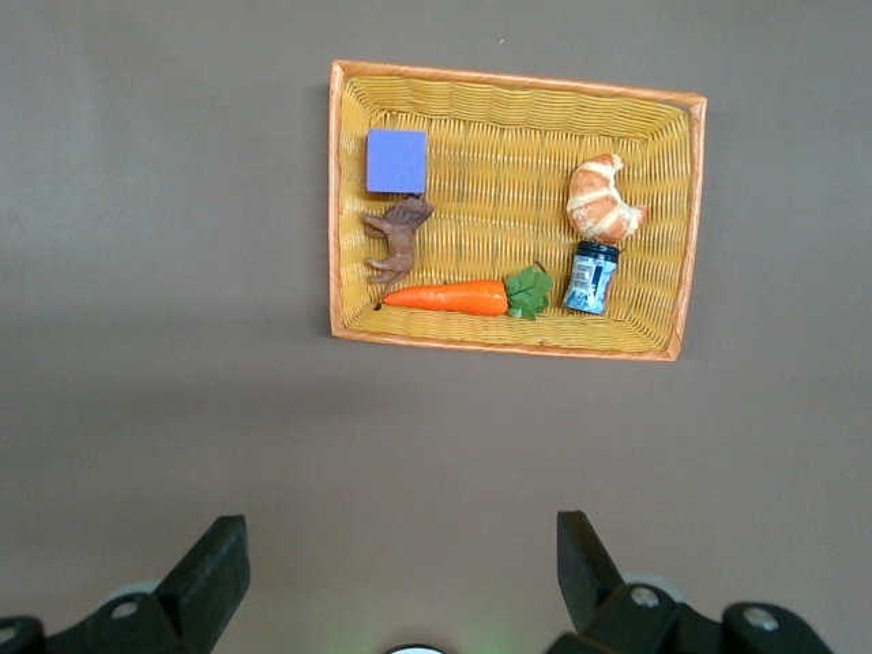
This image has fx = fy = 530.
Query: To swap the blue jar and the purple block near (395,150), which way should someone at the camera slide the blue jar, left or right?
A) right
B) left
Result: B) left
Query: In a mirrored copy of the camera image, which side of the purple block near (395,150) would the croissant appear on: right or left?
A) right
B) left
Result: B) left
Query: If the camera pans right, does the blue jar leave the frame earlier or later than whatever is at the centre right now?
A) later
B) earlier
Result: A) later
